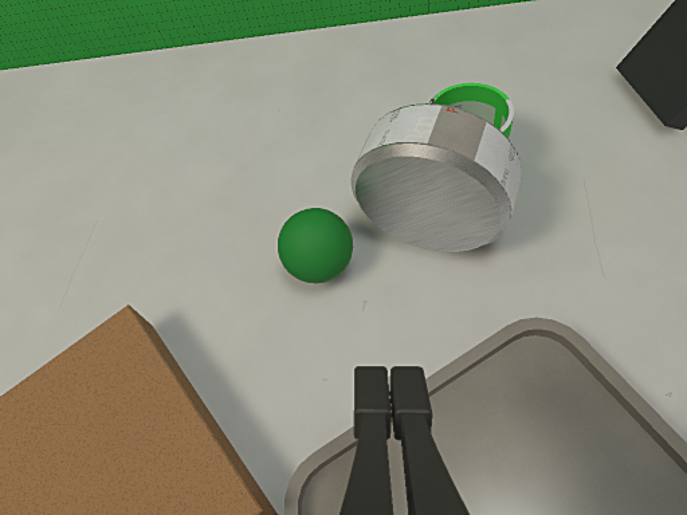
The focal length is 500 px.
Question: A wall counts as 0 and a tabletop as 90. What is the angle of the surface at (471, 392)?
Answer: Approximately 90°

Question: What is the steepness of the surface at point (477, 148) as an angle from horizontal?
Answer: Approximately 30°

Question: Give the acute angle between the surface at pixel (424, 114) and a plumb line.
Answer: Approximately 82°

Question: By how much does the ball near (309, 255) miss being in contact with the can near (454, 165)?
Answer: Approximately 1.2 centimetres

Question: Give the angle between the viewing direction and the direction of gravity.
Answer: Approximately 33°

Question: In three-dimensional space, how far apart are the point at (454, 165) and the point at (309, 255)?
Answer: Approximately 8.8 centimetres

